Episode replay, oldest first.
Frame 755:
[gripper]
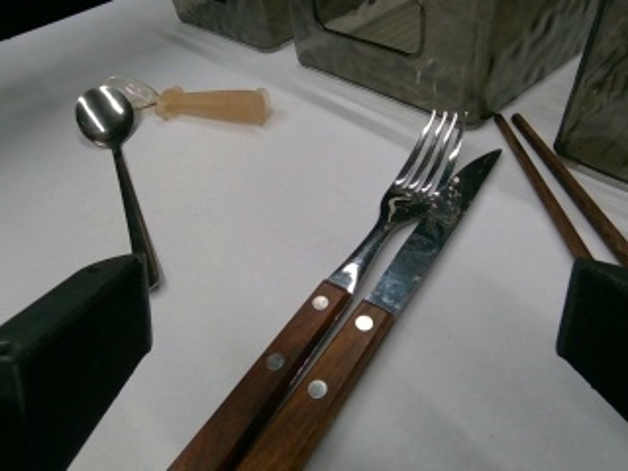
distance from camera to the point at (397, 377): 14.1cm.
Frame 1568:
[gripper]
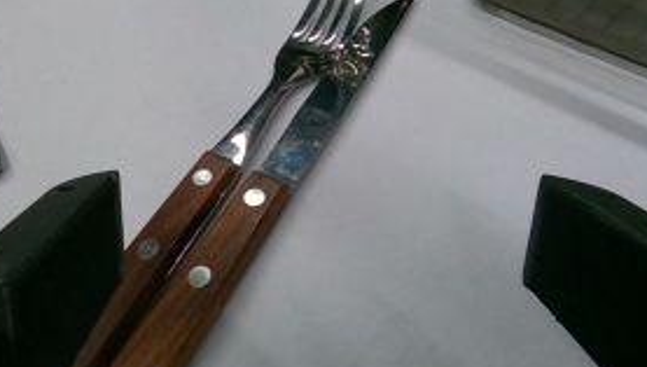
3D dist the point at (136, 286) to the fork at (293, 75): 9.1cm.
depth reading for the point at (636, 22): 17.0cm.
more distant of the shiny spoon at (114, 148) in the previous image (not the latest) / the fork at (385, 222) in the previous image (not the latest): The shiny spoon.
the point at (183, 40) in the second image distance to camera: 19.9cm.
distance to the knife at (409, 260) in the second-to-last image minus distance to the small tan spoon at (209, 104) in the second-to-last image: -9.9cm.
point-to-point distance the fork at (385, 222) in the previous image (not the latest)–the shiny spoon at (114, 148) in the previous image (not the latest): 18.3cm.
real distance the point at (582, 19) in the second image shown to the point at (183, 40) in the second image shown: 14.7cm.
